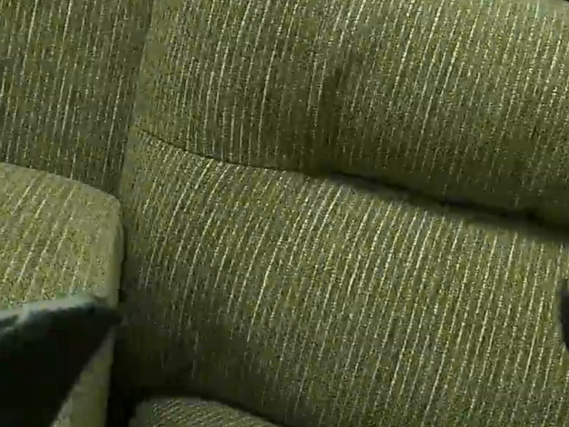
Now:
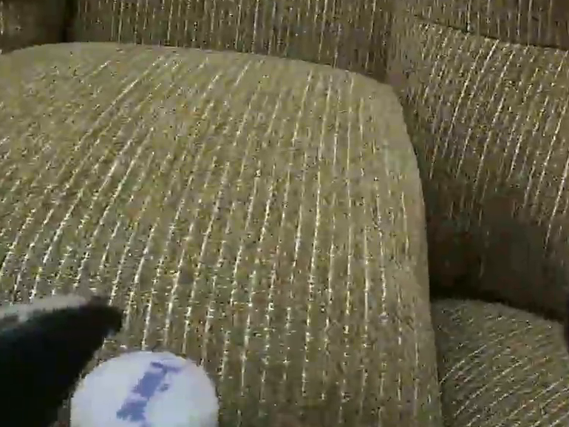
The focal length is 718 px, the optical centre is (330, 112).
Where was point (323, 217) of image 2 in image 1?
out of view
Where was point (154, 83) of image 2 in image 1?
out of view
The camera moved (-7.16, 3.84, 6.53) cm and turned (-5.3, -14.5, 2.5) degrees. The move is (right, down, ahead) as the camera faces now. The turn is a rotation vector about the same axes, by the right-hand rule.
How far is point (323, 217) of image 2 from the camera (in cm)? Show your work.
Same point in image 1: out of view, so can't triangulate
Estimated depth ≈ 32.8 cm
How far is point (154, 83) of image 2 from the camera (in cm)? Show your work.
Same point in image 1: out of view, so can't triangulate
Estimated depth ≈ 45.4 cm
